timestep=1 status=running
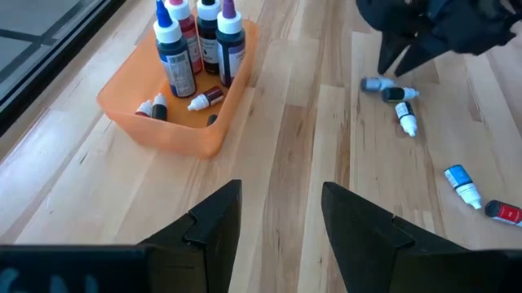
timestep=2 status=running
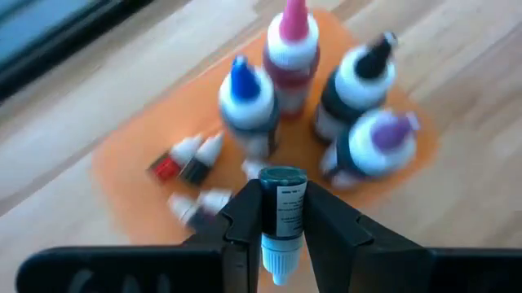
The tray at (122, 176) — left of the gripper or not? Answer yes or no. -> Yes
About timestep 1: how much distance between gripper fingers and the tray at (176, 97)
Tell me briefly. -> Close to 286 mm.
